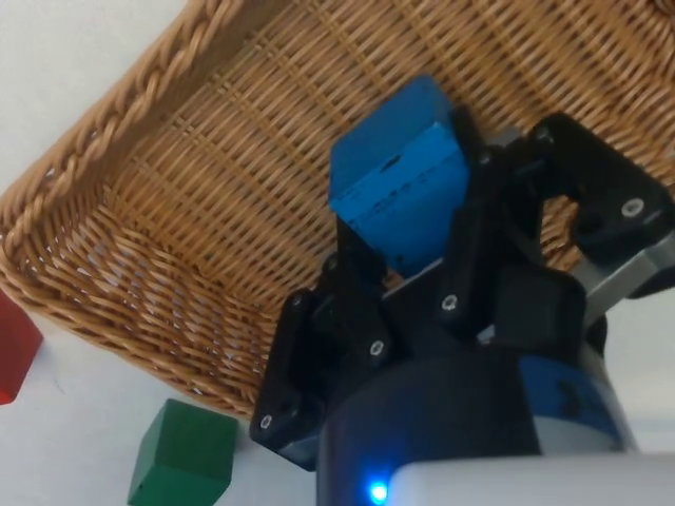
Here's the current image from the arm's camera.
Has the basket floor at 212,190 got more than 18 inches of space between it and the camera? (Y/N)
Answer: N
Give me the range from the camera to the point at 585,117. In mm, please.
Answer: Maybe 292 millimetres.
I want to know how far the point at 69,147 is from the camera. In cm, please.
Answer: It's 23.2 centimetres away.
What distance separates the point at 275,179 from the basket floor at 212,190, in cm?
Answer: ~3.0 centimetres
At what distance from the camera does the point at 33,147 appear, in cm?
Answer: Around 30.4 centimetres.
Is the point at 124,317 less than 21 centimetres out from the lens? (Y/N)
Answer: N
